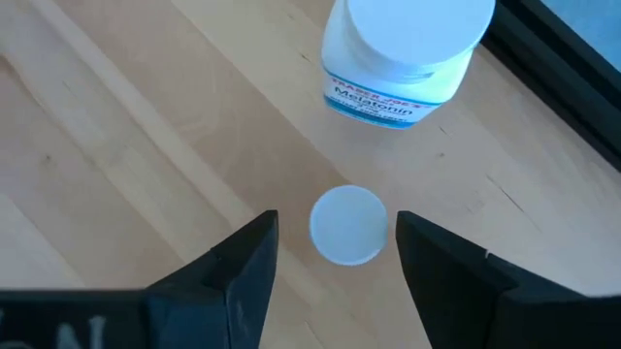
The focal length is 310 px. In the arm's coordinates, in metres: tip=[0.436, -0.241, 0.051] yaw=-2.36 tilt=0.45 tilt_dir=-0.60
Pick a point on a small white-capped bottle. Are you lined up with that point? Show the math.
Small white-capped bottle: at (347, 225)
Where the gripper would land: (338, 225)
Gap right in the image: about 0.003 m
Gap up in the image: about 0.001 m
Image right, in the arm's axes = (cos(yaw), sin(yaw)) = (cos(-2.36), sin(-2.36)) = (-0.710, -0.704)
Image up, in the arm's axes = (-sin(yaw), cos(yaw)) = (0.704, -0.710)
Move = gap right * image right + gap up * image up = 0.003 * (-0.710, -0.704) + 0.001 * (0.704, -0.710) = (-0.001, -0.003) m
Target = tip + move = (0.436, -0.241) + (-0.001, -0.003) = (0.435, -0.244) m
Distance to move = sqrt((-0.001)^2 + (-0.003)^2) = 0.003 m
Lined up (within 0.02 m)? 0.003 < 0.02, so yes
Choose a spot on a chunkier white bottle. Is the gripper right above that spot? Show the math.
Chunkier white bottle: at (408, 53)
Where the gripper would land: (338, 225)
Gap right in the image: about 0.018 m
Gap up in the image: about 0.046 m
Image right, in the arm's axes = (cos(yaw), sin(yaw)) = (cos(-2.36), sin(-2.36)) = (-0.710, -0.704)
Image up, in the arm's axes = (-sin(yaw), cos(yaw)) = (0.704, -0.710)
Move = gap right * image right + gap up * image up = 0.018 * (-0.710, -0.704) + 0.046 * (0.704, -0.710) = (0.020, -0.045) m
Target = tip + move = (0.436, -0.241) + (0.020, -0.045) = (0.456, -0.286) m
Distance to move = sqrt(0.020^2 + (-0.045)^2) = 0.049 m
Lined up (within 0.02 m)? 0.049 >= 0.02, so no
